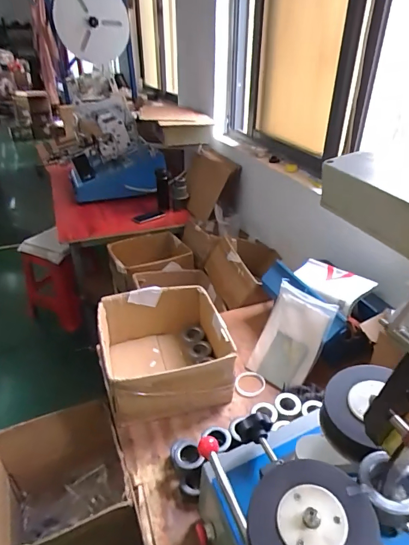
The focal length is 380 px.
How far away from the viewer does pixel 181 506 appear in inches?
30.75

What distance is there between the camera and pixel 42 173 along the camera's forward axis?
212.1cm

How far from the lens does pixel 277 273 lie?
1.170 metres

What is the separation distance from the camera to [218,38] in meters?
1.949

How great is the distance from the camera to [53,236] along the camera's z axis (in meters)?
2.098

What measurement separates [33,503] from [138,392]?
49.4 cm

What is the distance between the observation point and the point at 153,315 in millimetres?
1160

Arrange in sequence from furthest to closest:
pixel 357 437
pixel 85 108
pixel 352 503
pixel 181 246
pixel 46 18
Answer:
pixel 46 18
pixel 85 108
pixel 181 246
pixel 357 437
pixel 352 503

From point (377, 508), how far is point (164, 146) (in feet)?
6.113

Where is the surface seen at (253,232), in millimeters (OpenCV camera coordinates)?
(226, -180, 1717)

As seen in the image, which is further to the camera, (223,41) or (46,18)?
(46,18)

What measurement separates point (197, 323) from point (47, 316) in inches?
56.32

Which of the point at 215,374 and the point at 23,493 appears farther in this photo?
the point at 23,493

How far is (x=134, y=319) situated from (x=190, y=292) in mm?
187

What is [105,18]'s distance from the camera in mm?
1665

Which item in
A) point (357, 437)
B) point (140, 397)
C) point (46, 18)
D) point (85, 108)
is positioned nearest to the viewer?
point (357, 437)

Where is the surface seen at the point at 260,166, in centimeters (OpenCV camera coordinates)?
(24.4, -45.0, 162.9)

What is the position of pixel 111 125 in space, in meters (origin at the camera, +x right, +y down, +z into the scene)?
(-0.448, -0.715, 1.908)

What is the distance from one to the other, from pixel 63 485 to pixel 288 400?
680 millimetres

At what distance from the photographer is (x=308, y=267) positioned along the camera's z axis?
1253 mm

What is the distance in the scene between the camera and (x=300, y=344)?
1046mm

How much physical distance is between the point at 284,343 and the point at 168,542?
1.852 feet

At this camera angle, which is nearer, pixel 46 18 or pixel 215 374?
pixel 215 374
